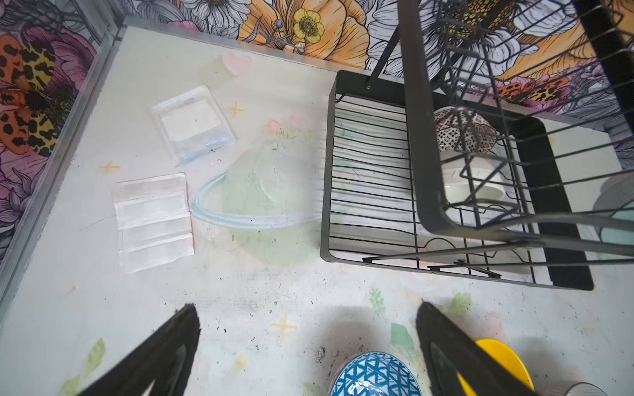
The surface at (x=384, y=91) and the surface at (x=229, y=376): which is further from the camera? The surface at (x=384, y=91).
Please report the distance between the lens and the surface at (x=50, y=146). 340 mm.
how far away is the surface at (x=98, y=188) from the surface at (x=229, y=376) 288 mm.
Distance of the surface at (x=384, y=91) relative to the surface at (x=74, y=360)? 541 mm.
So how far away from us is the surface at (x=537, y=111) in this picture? 558 mm.
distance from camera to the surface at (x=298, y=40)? 443 mm.
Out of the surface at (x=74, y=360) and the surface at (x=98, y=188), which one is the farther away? The surface at (x=98, y=188).
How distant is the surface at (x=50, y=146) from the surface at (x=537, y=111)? 1004 mm.
